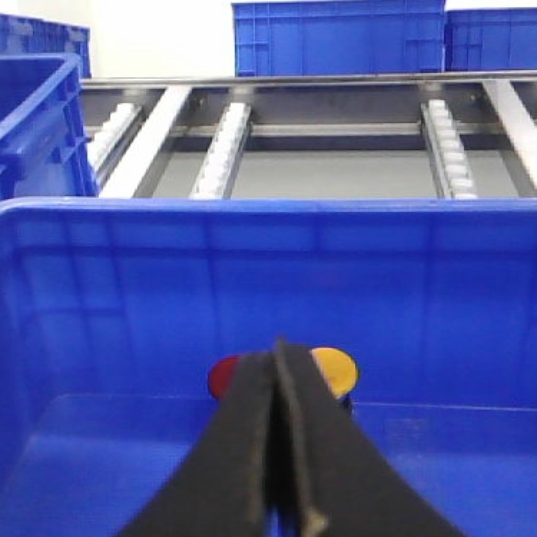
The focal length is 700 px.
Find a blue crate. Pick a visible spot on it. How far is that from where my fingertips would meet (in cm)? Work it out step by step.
Where the fingertips would meet: pixel (279, 403), depth ~ 11.7 cm
Blue crate: pixel (350, 36), depth ~ 146.5 cm
Forward = object depth - fingertip depth = 146.5 - 11.7 = 134.8 cm
Right of the fingertips ~ 18.0 cm
Down from the fingertips ~ -39.2 cm
Distance = sqrt(forward**2 + right**2 + down**2) = sqrt(134.8**2 + 18.0**2 + (-39.2)**2) = 141.5 cm
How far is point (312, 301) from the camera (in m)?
0.464
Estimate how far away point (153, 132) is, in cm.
95.6
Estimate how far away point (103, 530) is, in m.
0.428
